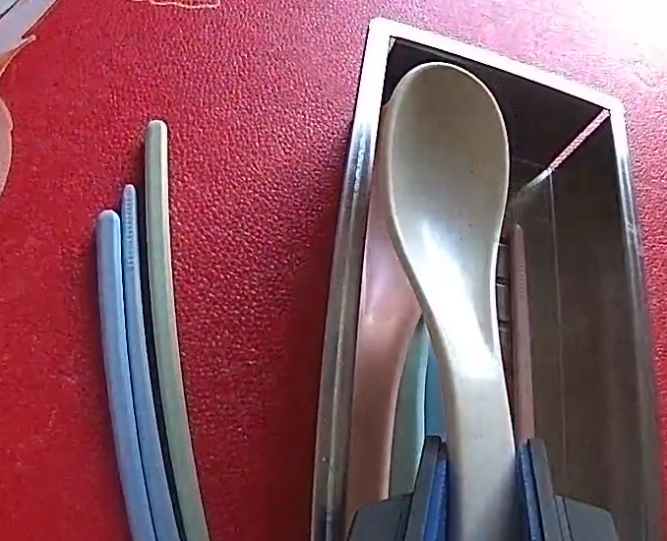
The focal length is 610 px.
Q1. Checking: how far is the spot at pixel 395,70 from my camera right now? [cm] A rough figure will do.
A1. The camera is 19 centimetres from the spot at pixel 395,70.

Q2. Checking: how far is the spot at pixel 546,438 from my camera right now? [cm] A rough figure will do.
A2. The camera is 18 centimetres from the spot at pixel 546,438.

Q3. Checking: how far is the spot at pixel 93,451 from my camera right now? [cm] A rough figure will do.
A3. The camera is 15 centimetres from the spot at pixel 93,451.

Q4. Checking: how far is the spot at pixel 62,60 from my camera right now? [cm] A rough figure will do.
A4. The camera is 20 centimetres from the spot at pixel 62,60.

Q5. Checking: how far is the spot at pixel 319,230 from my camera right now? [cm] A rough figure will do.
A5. The camera is 19 centimetres from the spot at pixel 319,230.

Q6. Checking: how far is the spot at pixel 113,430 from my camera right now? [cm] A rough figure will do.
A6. The camera is 15 centimetres from the spot at pixel 113,430.

